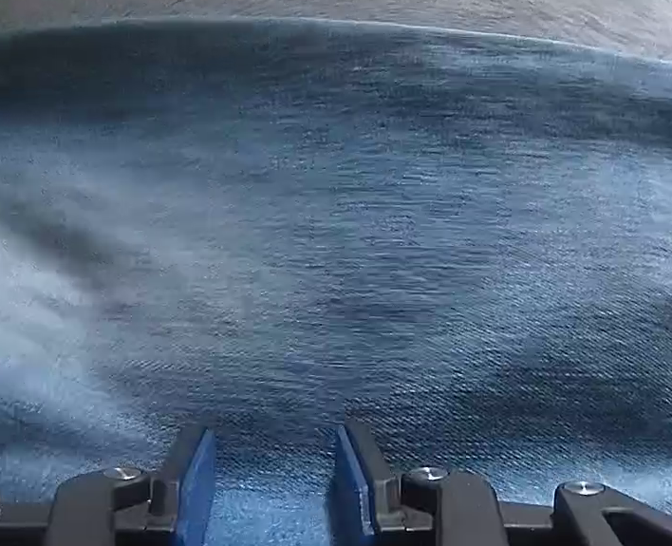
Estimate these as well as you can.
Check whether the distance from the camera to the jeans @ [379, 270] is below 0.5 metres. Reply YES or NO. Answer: YES.
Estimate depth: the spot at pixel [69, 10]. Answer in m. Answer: The range from the camera to the spot at pixel [69, 10] is 0.300 metres.
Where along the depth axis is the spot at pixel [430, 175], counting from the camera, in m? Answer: The z-distance from the camera to the spot at pixel [430, 175] is 0.233 metres.
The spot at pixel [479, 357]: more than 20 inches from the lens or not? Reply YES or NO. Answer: NO.
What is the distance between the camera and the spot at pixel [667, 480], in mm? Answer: Seen from the camera, the spot at pixel [667, 480] lies at a depth of 174 millimetres.
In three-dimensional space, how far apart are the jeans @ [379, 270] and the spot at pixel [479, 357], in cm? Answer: A string stretched from the jeans @ [379, 270] to the spot at pixel [479, 357] would measure 4.0 centimetres.
